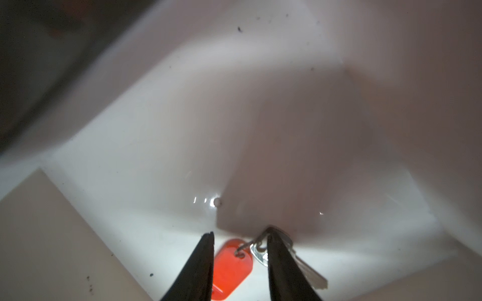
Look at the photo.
To point straight at the red tag at pixel [231, 270], the robot's hand shifts in its camera picture down.
From the look of it, the red tag at pixel [231, 270] is 0.11m from the camera.
